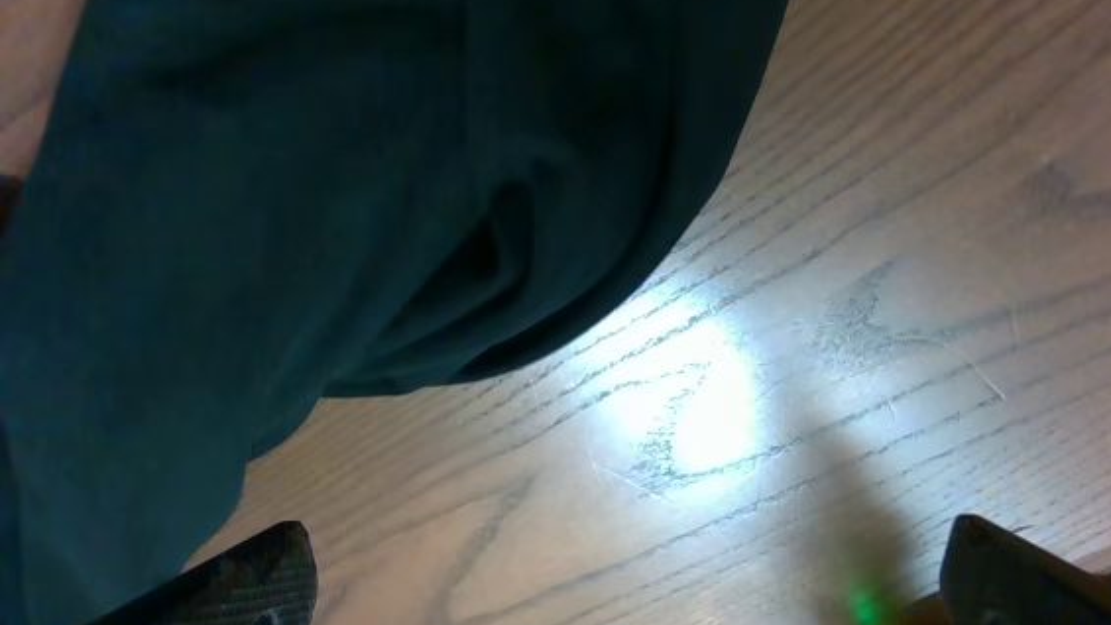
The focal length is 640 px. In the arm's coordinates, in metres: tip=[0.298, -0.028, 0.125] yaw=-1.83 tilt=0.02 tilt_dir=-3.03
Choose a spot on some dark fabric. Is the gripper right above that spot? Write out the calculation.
Dark fabric: pixel (368, 179)
Where the gripper would land: (623, 267)
Error right in the picture: about -0.081 m
Error up in the picture: about 0.030 m
Picture right, in the arm's axes = (cos(yaw), sin(yaw)) = (cos(-1.83), sin(-1.83)) = (-0.256, -0.967)
Picture up, in the arm's axes = (-sin(yaw), cos(yaw)) = (0.967, -0.256)
Move = error right * picture right + error up * picture up = -0.081 * (-0.256, -0.967) + 0.030 * (0.967, -0.256) = (0.050, 0.071) m
Goal = tip + move = (0.298, -0.028) + (0.050, 0.071) = (0.348, 0.043) m
Length of the move = sqrt(0.050^2 + 0.071^2) = 0.087 m
Lined up (within 0.02 m)? 0.087 >= 0.02, so no
